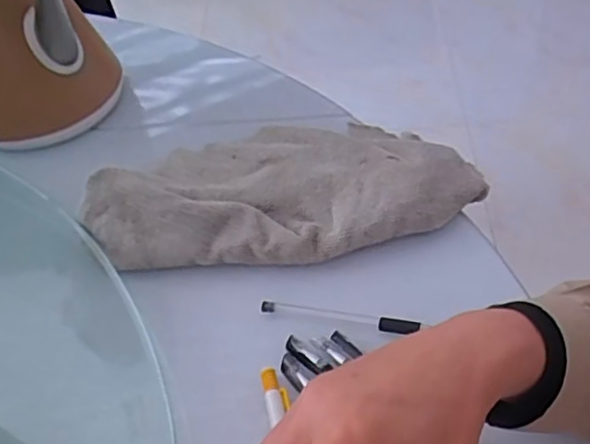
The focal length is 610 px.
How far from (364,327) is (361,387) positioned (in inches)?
6.54

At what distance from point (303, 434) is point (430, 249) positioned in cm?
24.2

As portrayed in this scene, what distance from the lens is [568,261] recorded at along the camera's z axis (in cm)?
163.2

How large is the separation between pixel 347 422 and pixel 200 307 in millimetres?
234

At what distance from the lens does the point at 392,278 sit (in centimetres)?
44.8

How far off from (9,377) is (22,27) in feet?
1.28

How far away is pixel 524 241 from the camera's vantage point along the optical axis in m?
1.59

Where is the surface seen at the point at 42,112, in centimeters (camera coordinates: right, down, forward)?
(-21.1, -8.9, 58.9)

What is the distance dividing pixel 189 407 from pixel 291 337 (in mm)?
78

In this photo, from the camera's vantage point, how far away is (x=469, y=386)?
0.801 ft

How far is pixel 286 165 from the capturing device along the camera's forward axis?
1.653ft

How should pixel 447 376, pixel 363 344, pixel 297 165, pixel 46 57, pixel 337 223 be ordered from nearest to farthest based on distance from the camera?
pixel 447 376
pixel 363 344
pixel 337 223
pixel 297 165
pixel 46 57

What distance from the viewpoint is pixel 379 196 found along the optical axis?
454 millimetres

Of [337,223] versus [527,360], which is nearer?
[527,360]

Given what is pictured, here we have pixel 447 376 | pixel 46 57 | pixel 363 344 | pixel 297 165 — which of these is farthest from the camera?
pixel 46 57

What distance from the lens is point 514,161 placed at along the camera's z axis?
1.66m

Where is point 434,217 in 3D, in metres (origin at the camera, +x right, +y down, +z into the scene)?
(0.106, -0.003, 0.451)

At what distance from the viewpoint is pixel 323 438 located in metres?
0.23

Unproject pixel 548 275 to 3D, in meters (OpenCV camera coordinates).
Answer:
(0.712, 0.147, 1.619)

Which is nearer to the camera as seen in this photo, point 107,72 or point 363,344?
point 363,344

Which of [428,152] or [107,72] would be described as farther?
[107,72]

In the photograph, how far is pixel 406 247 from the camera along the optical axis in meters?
0.45

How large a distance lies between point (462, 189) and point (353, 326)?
0.14 metres
